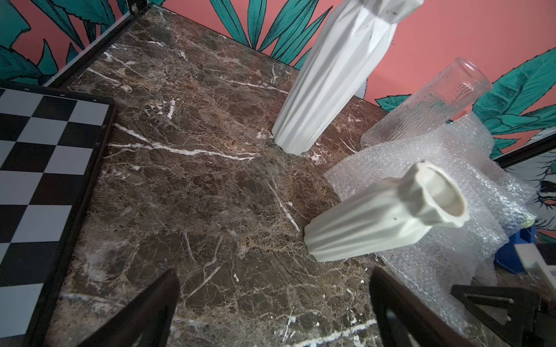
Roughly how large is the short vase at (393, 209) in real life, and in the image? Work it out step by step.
Physical size ≈ 18.0 cm
Edge pixels: (304, 241), (459, 187)
Size in pixels = √((459 - 304)² + (241 - 187)²) = 164 px
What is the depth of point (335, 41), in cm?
21.2
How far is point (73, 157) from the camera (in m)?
0.212
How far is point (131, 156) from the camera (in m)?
0.260
